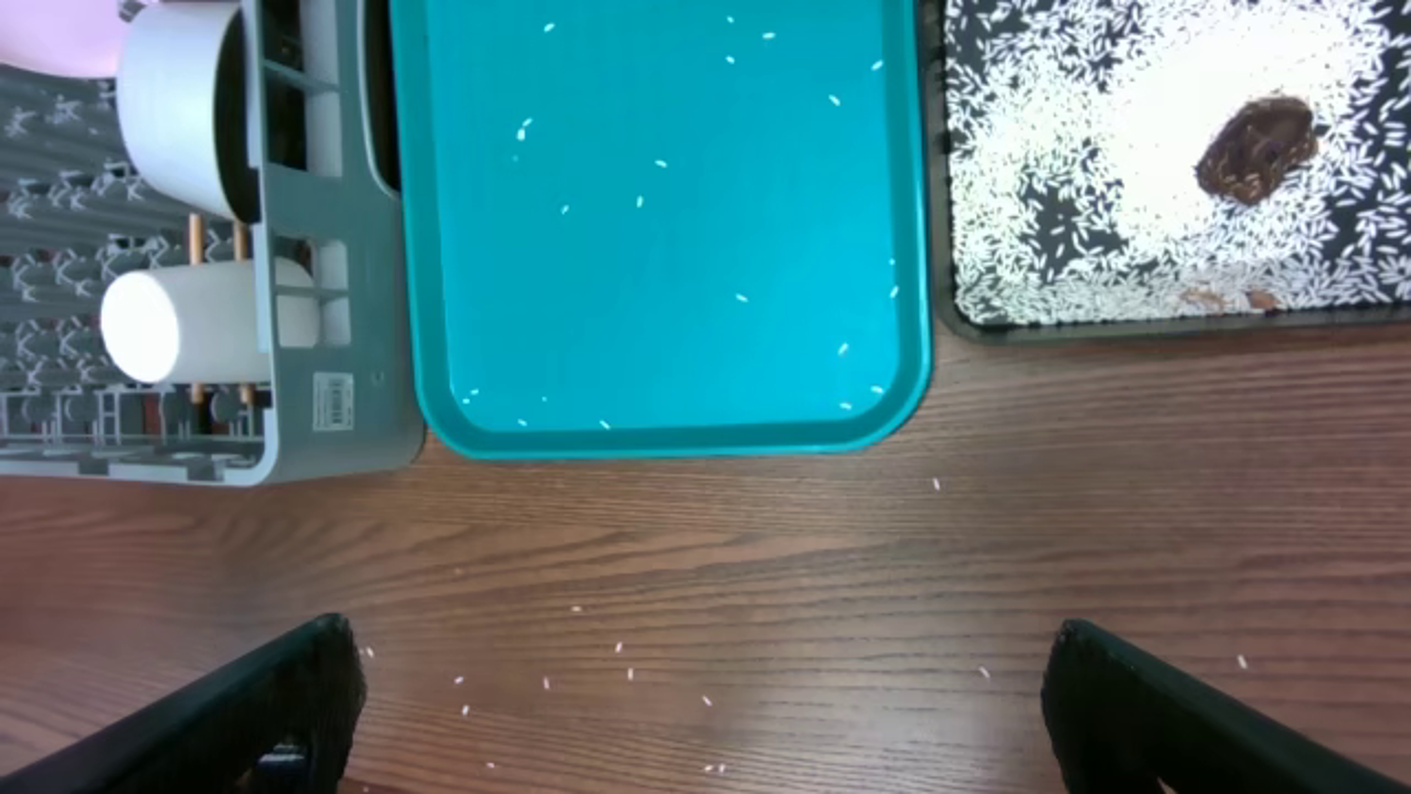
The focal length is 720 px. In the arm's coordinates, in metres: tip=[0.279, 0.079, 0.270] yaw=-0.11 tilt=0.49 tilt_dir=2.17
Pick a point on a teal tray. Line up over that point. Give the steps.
Teal tray: at (664, 146)
Where the gripper would land: (882, 438)
Gap right in the image ≈ -0.120 m
Gap up in the image ≈ 0.151 m
Image right, in the arm's axes = (cos(yaw), sin(yaw)) = (cos(-0.11), sin(-0.11)) = (0.994, -0.110)
Image up, in the arm's axes = (-sin(yaw), cos(yaw)) = (0.110, 0.994)
Move = gap right × image right + gap up × image up = -0.120 × (0.994, -0.110) + 0.151 × (0.110, 0.994) = (-0.103, 0.163) m
Target = tip + move = (0.279, 0.079) + (-0.103, 0.163) = (0.176, 0.242) m
Distance to move = √((-0.103)² + 0.163²) = 0.193 m
Lined up to begin with (within 0.02 m)? 0.193 ≥ 0.02, so no
